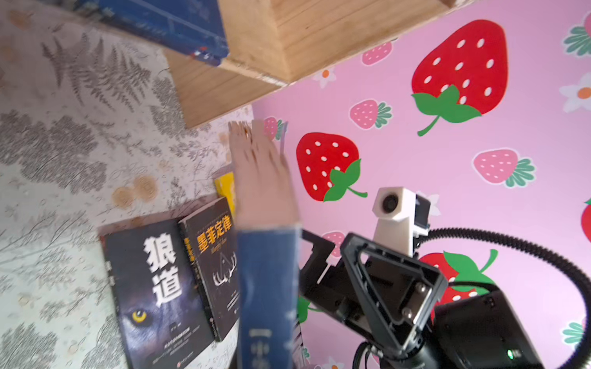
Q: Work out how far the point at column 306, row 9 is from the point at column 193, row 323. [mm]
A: Somewhere around 454 mm.
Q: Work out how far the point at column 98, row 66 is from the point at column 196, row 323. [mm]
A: Somewhere around 377 mm.
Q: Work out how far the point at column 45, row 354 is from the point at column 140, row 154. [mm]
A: Somewhere around 250 mm.
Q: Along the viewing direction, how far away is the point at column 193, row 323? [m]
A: Estimated at 0.382 m.
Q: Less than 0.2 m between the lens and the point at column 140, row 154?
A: no
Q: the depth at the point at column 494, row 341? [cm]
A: Around 22.8 cm.
